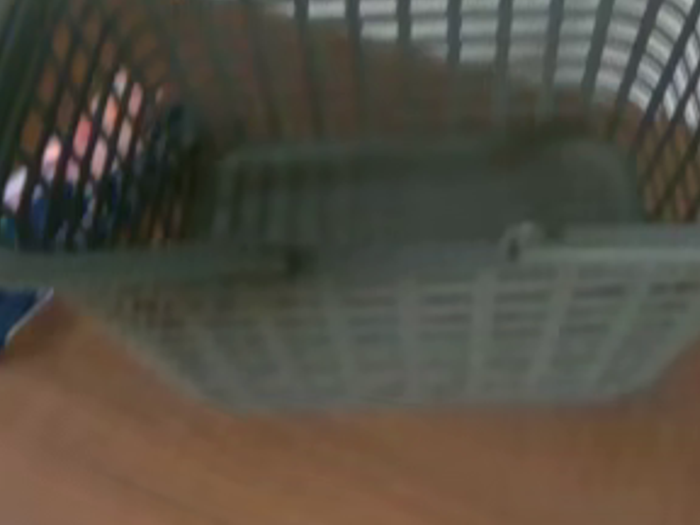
What's the range from the camera to the spot at pixel (115, 198)?
Answer: around 52.3 cm
Can you tell how far the spot at pixel (480, 40) is from the camera?
Answer: around 57.6 cm
Depth-wise, how much farther is the spot at pixel (528, 428) than the spot at pixel (368, 302)?
Answer: around 19.8 cm
